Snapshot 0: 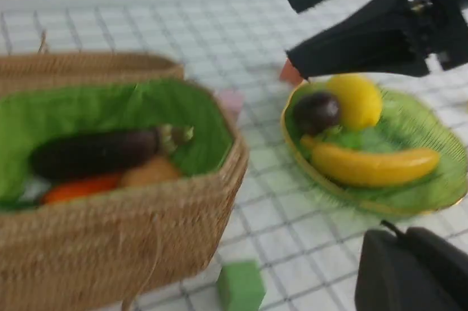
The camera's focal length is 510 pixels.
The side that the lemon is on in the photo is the right.
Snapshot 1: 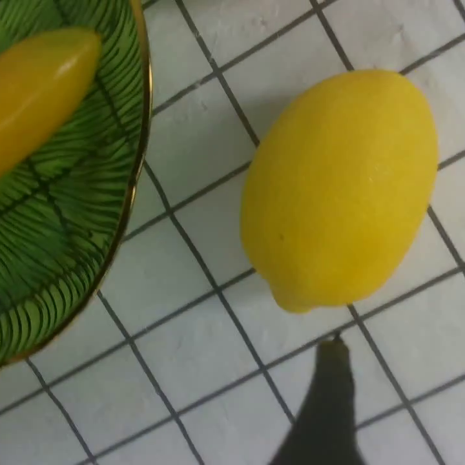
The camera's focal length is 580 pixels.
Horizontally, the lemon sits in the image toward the right.
